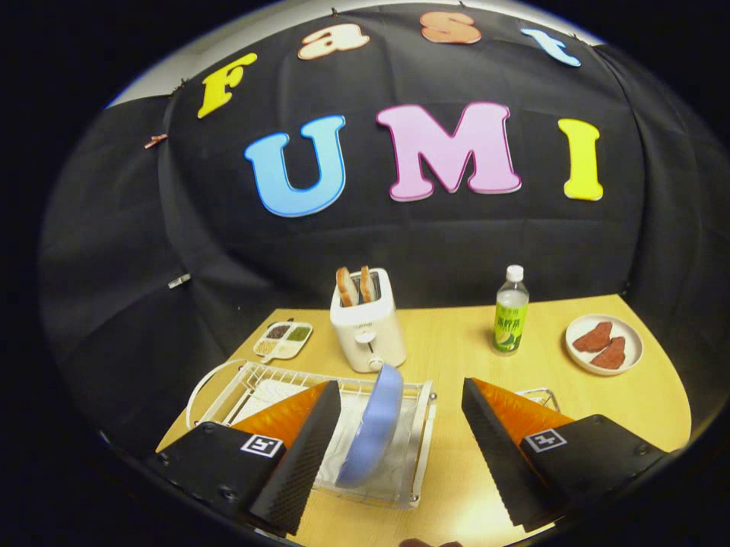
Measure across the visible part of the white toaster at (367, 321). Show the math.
True size ~ 11.1 cm
Edges: (334, 329), (395, 315)
Size in pixels = sqrt((395 - 334)**2 + (329 - 315)**2) = 63 px
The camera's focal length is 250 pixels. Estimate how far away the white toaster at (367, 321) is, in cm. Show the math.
Depth = focal length * true size / size in pixels = 250 * 11.1 / 63 = 44.0 cm
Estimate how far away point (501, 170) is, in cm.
52.8
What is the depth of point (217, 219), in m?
0.63
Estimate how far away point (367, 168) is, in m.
0.55
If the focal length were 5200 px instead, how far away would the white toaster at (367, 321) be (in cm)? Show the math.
Depth = focal length * true size / size in pixels = 5200 * 11.1 / 63 = 916.2 cm
